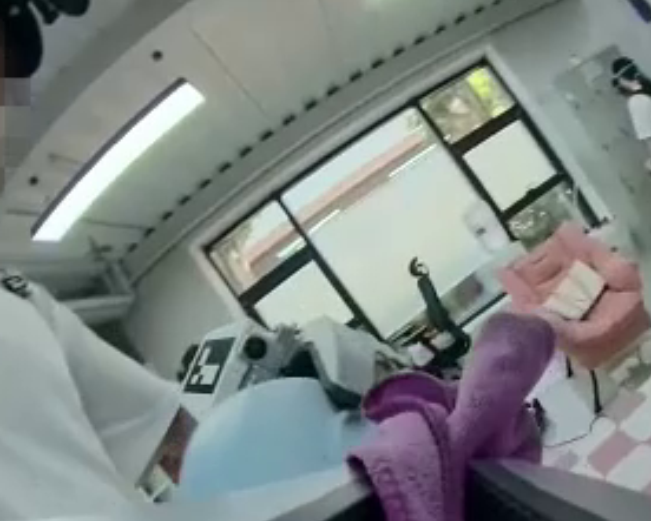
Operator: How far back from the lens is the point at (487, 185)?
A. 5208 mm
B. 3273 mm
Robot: B.
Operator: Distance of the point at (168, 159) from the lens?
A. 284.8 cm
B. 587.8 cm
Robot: A.
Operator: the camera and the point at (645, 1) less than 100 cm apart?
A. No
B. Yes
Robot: A.
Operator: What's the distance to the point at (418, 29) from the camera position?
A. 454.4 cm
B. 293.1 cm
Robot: B.
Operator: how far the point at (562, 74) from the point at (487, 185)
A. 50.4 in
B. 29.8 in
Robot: A.
